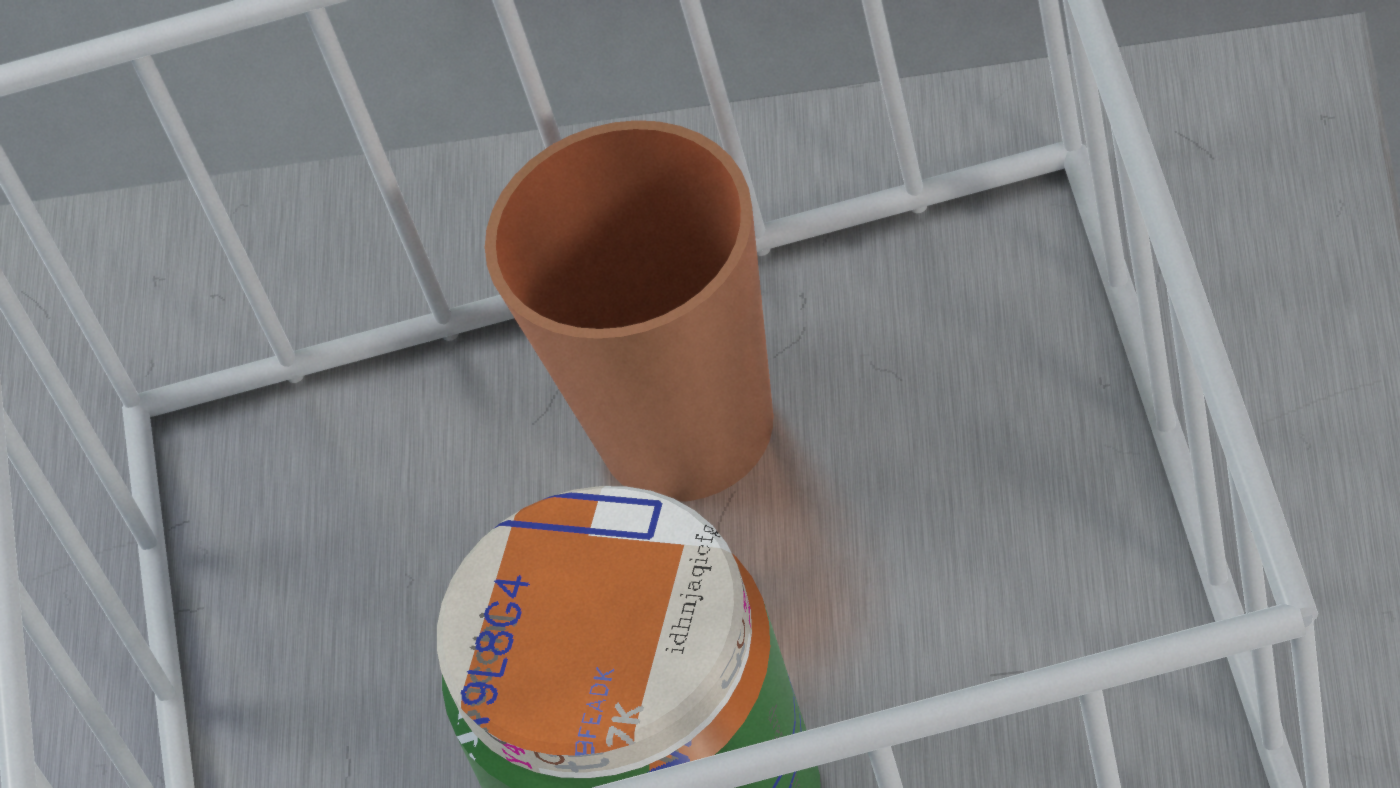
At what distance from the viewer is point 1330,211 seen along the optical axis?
1011mm

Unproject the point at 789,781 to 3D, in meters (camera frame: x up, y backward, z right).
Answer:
(-0.097, -0.894, 0.022)

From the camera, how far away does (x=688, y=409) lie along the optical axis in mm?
953

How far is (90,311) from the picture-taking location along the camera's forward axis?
1.01 m

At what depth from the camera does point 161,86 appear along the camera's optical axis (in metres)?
0.94

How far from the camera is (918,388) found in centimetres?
100.3

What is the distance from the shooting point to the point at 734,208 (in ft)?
3.11

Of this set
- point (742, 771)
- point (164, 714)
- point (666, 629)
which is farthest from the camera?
point (164, 714)

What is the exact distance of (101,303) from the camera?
1.08 meters

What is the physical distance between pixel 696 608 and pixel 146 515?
0.748ft

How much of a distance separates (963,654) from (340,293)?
231 millimetres

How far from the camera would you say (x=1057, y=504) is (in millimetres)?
973

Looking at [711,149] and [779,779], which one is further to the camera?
[711,149]

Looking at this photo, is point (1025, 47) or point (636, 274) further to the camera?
point (1025, 47)

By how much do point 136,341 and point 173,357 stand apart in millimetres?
14

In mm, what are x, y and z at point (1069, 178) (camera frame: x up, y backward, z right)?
(62, -1028, 106)

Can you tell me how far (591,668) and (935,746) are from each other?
0.13 meters
